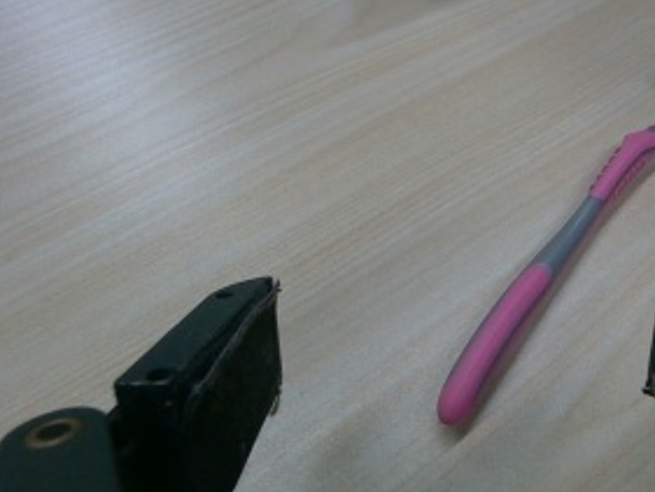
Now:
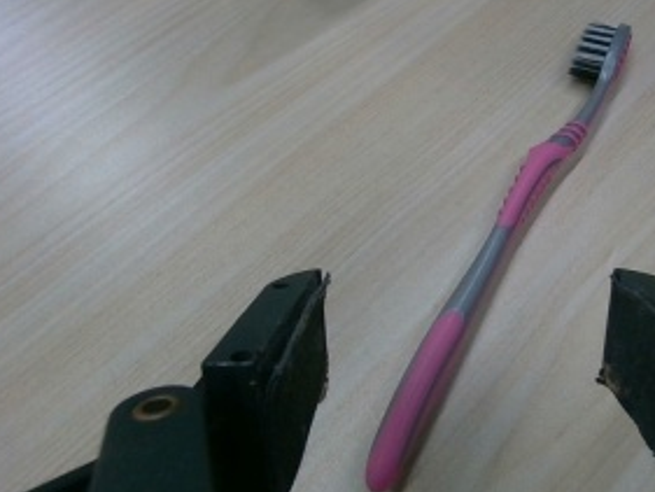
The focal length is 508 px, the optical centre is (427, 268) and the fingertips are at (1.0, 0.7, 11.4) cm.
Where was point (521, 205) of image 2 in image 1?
[614, 183]
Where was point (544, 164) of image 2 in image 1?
[640, 149]
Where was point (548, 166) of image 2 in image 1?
[644, 152]
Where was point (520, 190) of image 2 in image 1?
[616, 168]
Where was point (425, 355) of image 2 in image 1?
[510, 301]
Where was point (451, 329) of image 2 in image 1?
[538, 282]
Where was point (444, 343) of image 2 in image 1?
[529, 293]
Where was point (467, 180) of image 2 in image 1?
[559, 158]
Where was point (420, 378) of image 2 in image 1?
[502, 323]
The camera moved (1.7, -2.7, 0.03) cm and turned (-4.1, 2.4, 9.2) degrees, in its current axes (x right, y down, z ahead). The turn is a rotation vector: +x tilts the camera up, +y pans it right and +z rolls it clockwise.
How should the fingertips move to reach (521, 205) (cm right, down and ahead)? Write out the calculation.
Match in image 1: (614, 183)
Lens distortion: small
With the camera's turn undone = (614, 183) rotated by (4.1, -2.4, -9.2) degrees = (574, 119)
Parallax in y = 119 - 205 = -86 px
Pixels from centre = 119 - 268 = -149 px
Depth = (focal length * move down - pixels from centre * move ahead) / parallax = (508 * (-2.7) - (-149) * 0.03) / (-86) = (-1371.6 - (-4.47)) / (-86) = -1367.13 / (-86) = 15.9 cm
Right of the camera = (x - centre x) * depth / focal length = (521 - 427) * 15.9 / 508 = 2.9 cm
Down from the camera = (y - centre y) * depth / focal length = (205 - 268) * 15.9 / 508 = -2.0 cm
From the fingertips = (right, down, depth) - fingertips = (2.9, -2.0, 15.9) - (1.0, 0.7, 11.4) = (1.9, -2.7, 4.5) cm
Would the fingertips close on that exact spot? no
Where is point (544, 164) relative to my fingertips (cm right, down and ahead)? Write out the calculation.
Match in image 1: (640, 149)
Lens distortion: small
With the camera's turn undone = (640, 149) rotated by (4.1, -2.4, -9.2) degrees = (595, 81)
Parallax in y = 81 - 164 = -83 px
Pixels from centre = 81 - 268 = -187 px
Depth = (focal length * move down - pixels from centre * move ahead) / parallax = (508 * (-2.7) - (-187) * 0.03) / (-83) = (-1371.6 - (-5.61)) / (-83) = -1365.99 / (-83) = 16.5 cm
Right of the camera = (x - centre x) * depth / focal length = (544 - 427) * 16.5 / 508 = 3.8 cm
Down from the camera = (y - centre y) * depth / focal length = (164 - 268) * 16.5 / 508 = -3.4 cm
From the fingertips = (right, down, depth) - fingertips = (3.8, -3.4, 16.5) - (1.0, 0.7, 11.4) = (2.8, -4.1, 5.1) cm
Would the fingertips close on that exact spot? no
